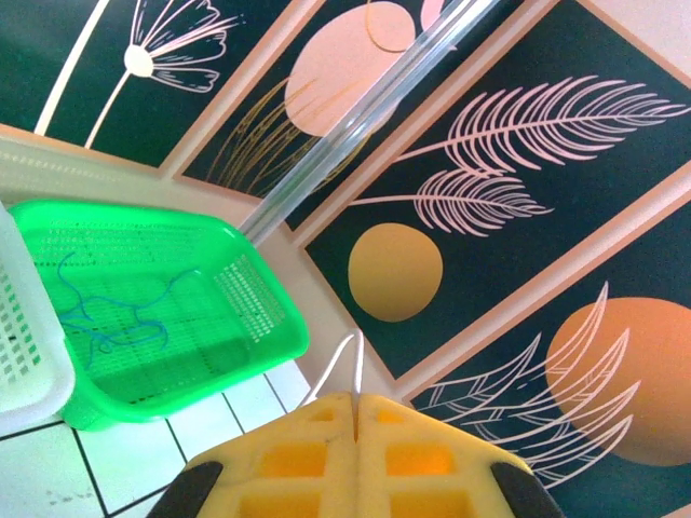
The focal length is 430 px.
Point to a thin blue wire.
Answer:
(103, 338)

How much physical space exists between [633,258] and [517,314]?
177 millimetres

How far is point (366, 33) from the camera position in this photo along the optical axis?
650 millimetres

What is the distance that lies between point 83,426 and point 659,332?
2.330 ft

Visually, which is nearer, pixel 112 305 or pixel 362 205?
pixel 112 305

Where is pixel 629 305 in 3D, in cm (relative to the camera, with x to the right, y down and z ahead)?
(40.6, 6.3, 60.0)

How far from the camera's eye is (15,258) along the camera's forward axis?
1.216 feet

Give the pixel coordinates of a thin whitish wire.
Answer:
(355, 372)

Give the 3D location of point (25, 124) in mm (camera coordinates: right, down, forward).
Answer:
(-353, -152, 469)

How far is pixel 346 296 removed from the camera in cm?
80.6

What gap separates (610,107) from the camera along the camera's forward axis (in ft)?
2.031

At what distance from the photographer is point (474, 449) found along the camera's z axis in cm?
6.8

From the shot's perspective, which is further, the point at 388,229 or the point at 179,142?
the point at 388,229

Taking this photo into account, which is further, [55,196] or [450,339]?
[450,339]

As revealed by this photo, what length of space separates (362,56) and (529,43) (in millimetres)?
266

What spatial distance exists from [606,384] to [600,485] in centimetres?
14.4

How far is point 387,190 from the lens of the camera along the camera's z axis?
0.778 metres

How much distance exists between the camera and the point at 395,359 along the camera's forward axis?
756mm

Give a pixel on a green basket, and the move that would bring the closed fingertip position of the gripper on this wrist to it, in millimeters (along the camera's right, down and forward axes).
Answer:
(272, 322), offset (-115, 63, 592)

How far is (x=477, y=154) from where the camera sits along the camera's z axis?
705 mm
